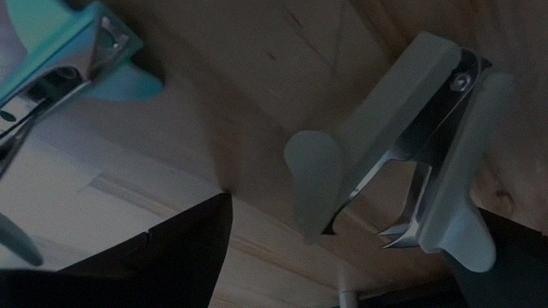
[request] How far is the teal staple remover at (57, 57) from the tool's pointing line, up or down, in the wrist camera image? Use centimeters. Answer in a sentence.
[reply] Viewed through the wrist-mounted camera, the teal staple remover at (57, 57) is displaced vertically from the gripper's boresight by 5.4 cm up.
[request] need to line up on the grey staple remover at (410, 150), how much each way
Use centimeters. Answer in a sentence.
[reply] The planar move that aligns the end effector with the grey staple remover at (410, 150) is 1.5 cm to the right and 3.3 cm up.
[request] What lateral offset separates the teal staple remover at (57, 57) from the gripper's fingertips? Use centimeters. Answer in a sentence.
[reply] Centering the tool tip on the teal staple remover at (57, 57) calls for a sideways translation of 6.2 cm to the left.
